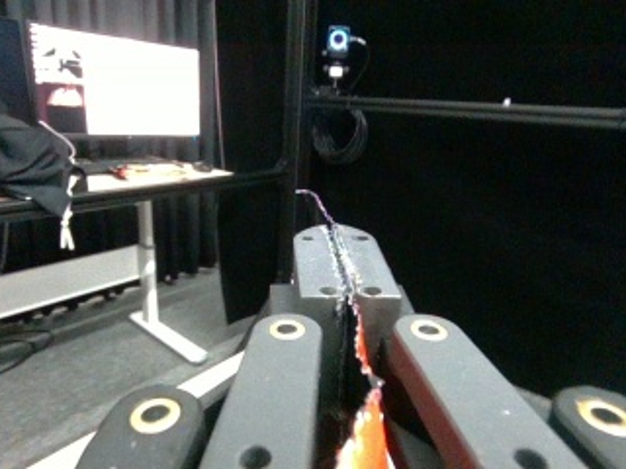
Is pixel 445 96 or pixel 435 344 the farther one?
pixel 445 96

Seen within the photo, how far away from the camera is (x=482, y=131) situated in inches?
47.22

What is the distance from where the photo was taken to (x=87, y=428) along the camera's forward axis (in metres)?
1.29

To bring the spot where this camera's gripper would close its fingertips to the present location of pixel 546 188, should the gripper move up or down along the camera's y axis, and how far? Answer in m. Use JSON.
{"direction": "up", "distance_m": 0.127}

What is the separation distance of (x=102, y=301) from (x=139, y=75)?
113.8 centimetres

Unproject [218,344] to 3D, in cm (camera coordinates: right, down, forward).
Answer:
(-41.0, 47.5, 180.9)

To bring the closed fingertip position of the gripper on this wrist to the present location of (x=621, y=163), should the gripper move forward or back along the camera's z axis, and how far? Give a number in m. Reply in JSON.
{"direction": "forward", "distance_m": 0.915}

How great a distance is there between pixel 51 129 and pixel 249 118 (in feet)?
2.15

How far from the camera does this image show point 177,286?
2.32 m

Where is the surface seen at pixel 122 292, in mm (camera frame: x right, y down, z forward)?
(-995, 301, 2165)

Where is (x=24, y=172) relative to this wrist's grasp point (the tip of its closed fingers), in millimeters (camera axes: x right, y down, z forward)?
(-660, -148, 815)

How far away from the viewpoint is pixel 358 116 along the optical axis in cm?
143.0

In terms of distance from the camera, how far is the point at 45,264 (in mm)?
1559

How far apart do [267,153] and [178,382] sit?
900 millimetres

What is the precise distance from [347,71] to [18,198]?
103.9cm

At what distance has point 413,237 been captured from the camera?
1.39 m

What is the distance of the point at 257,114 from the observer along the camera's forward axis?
1.44m

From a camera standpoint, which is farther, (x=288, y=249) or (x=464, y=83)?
(x=288, y=249)

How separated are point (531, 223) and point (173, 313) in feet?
5.21

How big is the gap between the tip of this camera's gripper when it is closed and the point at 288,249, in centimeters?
148.6

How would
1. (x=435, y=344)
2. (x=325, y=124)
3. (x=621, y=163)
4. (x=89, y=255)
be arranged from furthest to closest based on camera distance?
(x=89, y=255)
(x=325, y=124)
(x=621, y=163)
(x=435, y=344)

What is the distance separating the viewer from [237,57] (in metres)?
1.35

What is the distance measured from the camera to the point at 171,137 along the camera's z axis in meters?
1.72

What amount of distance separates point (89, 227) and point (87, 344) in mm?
489

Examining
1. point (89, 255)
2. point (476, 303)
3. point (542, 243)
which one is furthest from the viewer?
point (89, 255)

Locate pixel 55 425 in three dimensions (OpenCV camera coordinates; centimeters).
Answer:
(-81.3, 60.3, 129.3)

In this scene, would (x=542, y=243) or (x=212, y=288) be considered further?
(x=212, y=288)
